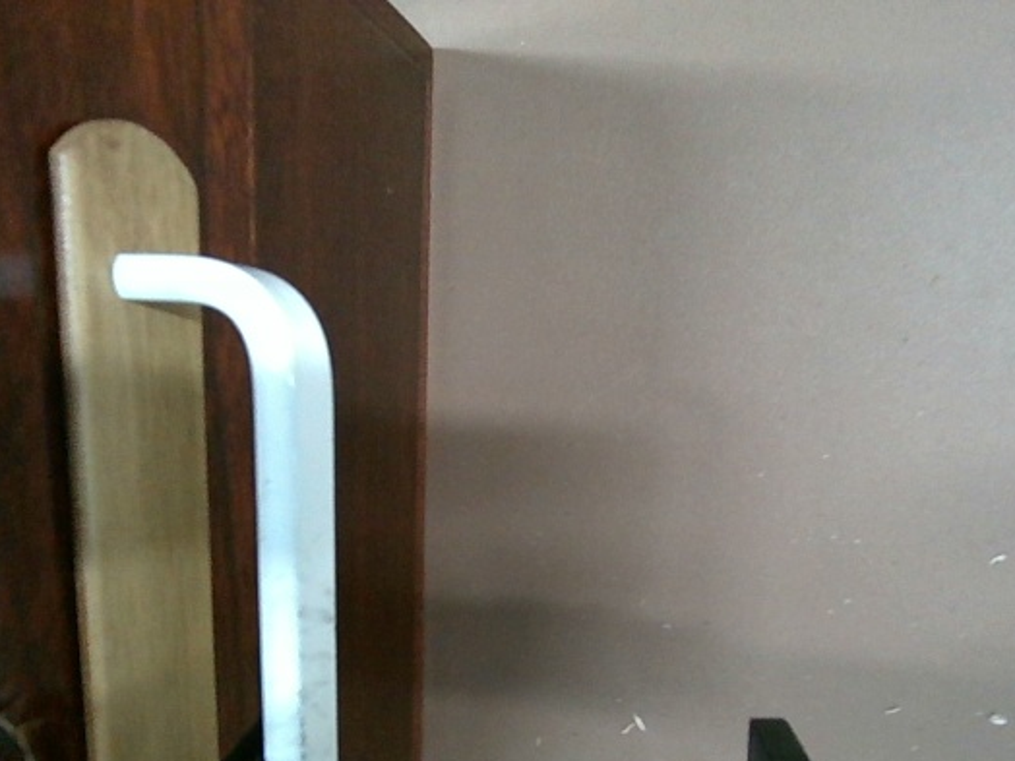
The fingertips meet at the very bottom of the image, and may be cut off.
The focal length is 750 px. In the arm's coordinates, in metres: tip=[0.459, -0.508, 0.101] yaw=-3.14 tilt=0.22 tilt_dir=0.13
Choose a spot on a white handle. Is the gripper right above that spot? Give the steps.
White handle: pixel (281, 330)
Spot straight below the gripper: (612, 609)
Gap right in the image ~ -0.027 m
Gap up in the image ~ 0.090 m
Image right, in the arm's axes = (cos(yaw), sin(yaw)) = (cos(-3.14), sin(-3.14)) = (-1.000, -0.002)
Image up, in the arm's axes = (-sin(yaw), cos(yaw)) = (0.002, -1.000)
Move = gap right * image right + gap up * image up = -0.027 * (-1.000, -0.002) + 0.090 * (0.002, -1.000) = (0.027, -0.090) m
Goal = tip + move = (0.459, -0.508) + (0.027, -0.090) = (0.486, -0.598) m
Distance to move = sqrt(0.027**2 + (-0.090)**2) = 0.094 m
Lined up (within 0.02 m)? 0.094 >= 0.02, so no
